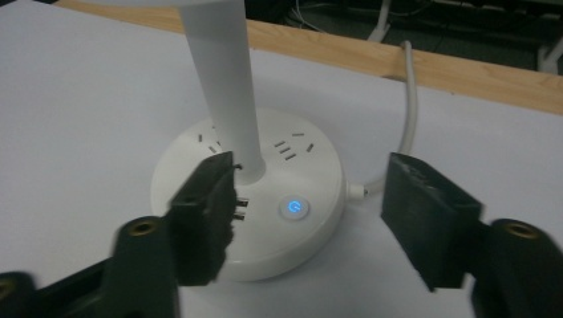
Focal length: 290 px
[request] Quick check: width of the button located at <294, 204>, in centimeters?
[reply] 1.6cm
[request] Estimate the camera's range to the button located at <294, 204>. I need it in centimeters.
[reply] 15.7cm
